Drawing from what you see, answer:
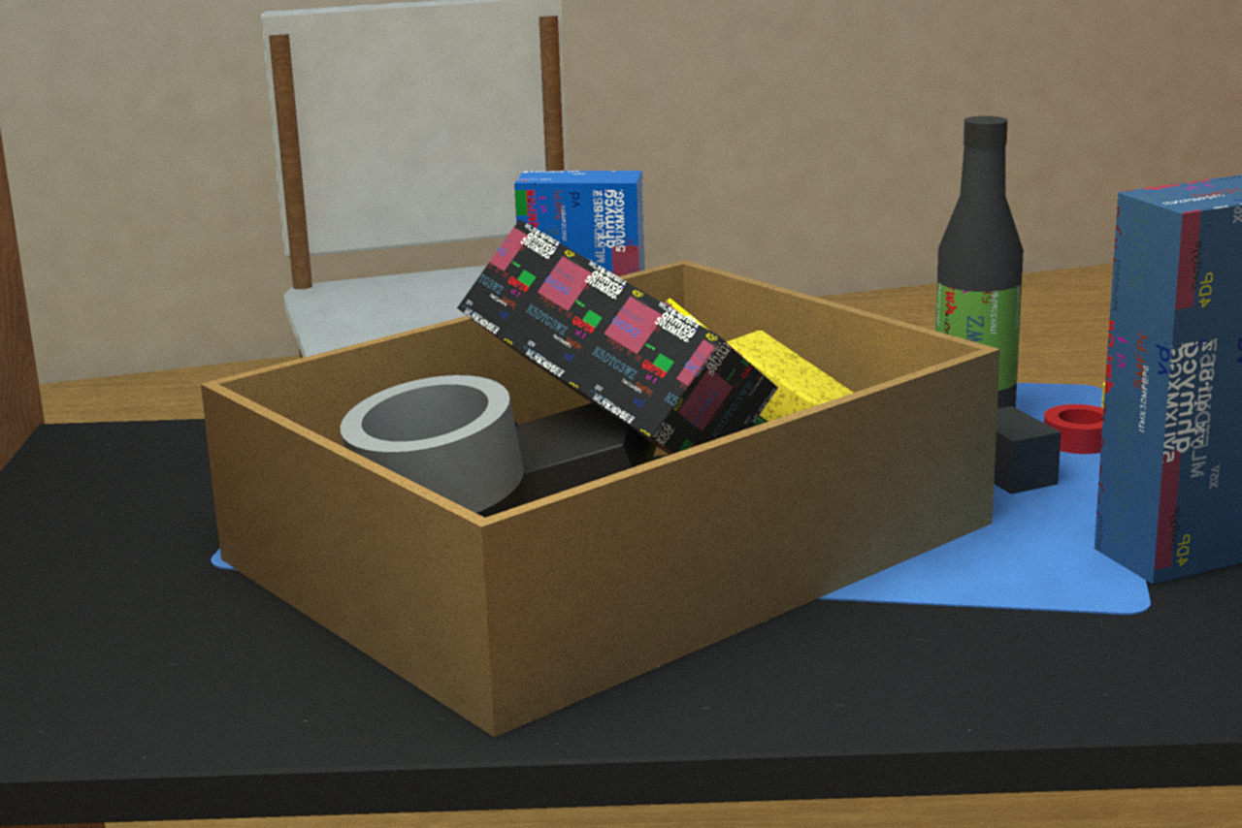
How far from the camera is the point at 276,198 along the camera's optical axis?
3.662 m

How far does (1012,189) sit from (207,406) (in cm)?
324.6

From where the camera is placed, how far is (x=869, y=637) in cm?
103.6

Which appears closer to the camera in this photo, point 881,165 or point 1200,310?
point 1200,310

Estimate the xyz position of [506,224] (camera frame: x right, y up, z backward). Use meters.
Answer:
(-0.167, 0.279, -2.651)

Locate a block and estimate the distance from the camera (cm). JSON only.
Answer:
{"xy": [1025, 452], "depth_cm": 121.5}

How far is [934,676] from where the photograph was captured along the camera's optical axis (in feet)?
3.252

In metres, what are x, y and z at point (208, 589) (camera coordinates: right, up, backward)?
(-0.257, -0.109, -1.123)

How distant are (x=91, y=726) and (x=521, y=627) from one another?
9.49 inches

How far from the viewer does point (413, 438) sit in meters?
1.108

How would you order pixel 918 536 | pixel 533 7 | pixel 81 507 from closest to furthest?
pixel 918 536 → pixel 81 507 → pixel 533 7

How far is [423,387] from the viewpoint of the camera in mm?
1097

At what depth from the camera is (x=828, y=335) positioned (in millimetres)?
1243

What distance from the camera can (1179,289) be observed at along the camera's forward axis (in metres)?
1.022

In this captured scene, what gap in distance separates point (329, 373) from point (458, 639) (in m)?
0.285

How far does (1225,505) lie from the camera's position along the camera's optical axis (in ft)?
3.571

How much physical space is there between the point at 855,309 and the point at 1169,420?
0.813ft

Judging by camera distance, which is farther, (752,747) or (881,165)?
(881,165)
